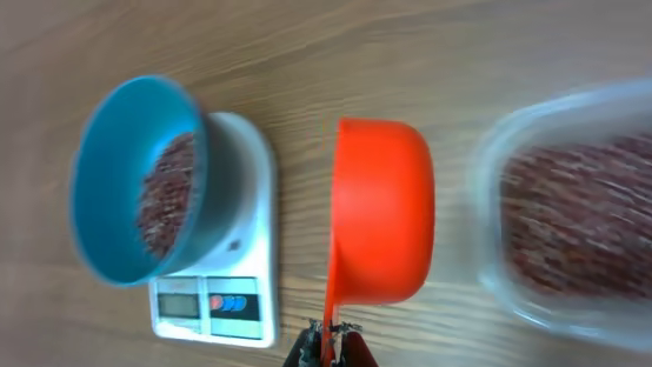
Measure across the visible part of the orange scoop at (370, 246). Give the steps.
Physical span ~ 2.8 cm
Opposite edges: (331, 244), (430, 251)
Apparent span = sqrt((430 - 331)**2 + (251 - 244)**2) = 99 px
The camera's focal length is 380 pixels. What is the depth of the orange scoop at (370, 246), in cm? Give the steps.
Distance from the camera = focal length * physical span / apparent span = 380 * 2.8 / 99 = 10.7 cm
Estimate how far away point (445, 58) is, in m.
0.296
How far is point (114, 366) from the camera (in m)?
0.445
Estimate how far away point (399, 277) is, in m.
0.106
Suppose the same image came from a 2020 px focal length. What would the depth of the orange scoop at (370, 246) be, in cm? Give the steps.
Distance from the camera = focal length * physical span / apparent span = 2020 * 2.8 / 99 = 57.1 cm
